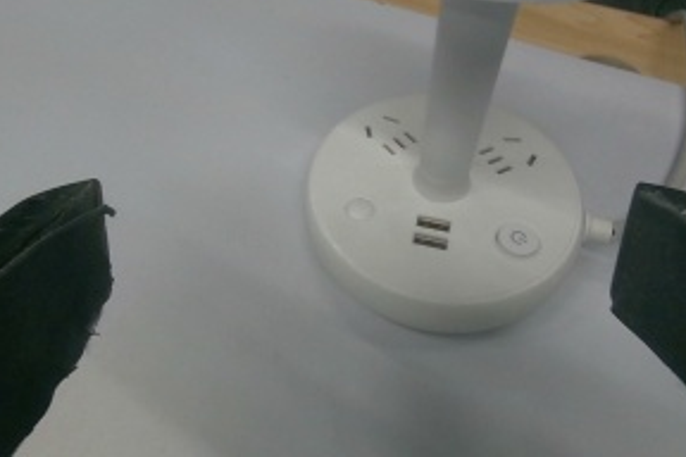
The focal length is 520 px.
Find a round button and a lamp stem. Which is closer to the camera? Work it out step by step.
Round button: pixel (520, 241), depth ≈ 20.0 cm
Lamp stem: pixel (472, 22), depth ≈ 15.4 cm
Compare the depths: 15.4 < 20.0
Closer to the camera: lamp stem
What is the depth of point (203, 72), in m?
0.326
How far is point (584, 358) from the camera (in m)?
0.200
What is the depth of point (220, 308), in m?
0.222
